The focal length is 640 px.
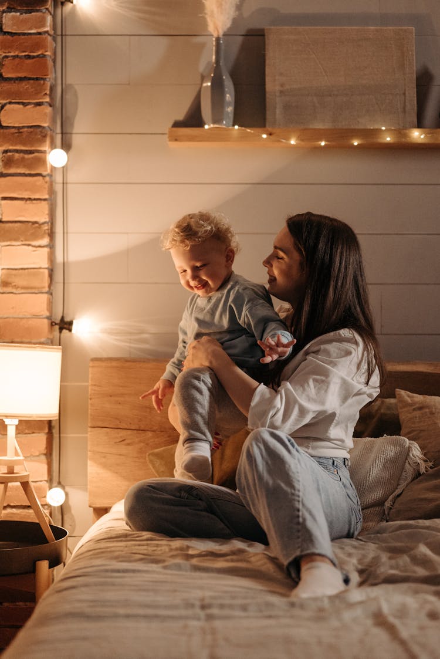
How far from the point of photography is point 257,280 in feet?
8.32

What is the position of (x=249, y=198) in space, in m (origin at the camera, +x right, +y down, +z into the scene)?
(0.12, -0.53, 2.55)

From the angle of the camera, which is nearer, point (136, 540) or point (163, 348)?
point (136, 540)

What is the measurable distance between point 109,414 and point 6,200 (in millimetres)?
908

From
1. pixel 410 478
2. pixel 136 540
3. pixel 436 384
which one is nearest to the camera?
pixel 136 540

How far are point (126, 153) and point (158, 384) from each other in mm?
1037

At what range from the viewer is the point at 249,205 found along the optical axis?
255 cm

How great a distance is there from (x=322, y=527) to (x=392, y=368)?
117cm

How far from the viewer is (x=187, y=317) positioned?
206cm

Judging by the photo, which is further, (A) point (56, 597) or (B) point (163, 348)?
(B) point (163, 348)

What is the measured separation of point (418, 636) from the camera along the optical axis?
2.83 feet

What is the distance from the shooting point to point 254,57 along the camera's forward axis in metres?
2.56

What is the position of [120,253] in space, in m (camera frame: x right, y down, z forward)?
(-0.39, -0.30, 2.54)

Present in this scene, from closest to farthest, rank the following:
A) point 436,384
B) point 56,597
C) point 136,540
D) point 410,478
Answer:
point 56,597 → point 136,540 → point 410,478 → point 436,384

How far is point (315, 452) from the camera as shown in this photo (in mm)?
1560

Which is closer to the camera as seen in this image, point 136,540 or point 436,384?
point 136,540

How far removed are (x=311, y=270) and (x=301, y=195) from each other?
2.83ft

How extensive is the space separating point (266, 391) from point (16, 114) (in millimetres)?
1600

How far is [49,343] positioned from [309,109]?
137 centimetres

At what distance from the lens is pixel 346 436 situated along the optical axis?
64.6 inches

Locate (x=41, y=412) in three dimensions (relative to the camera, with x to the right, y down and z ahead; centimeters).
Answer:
(-59, 27, 210)

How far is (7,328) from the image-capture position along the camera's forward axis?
2.42 metres

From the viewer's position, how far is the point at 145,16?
2.56 m
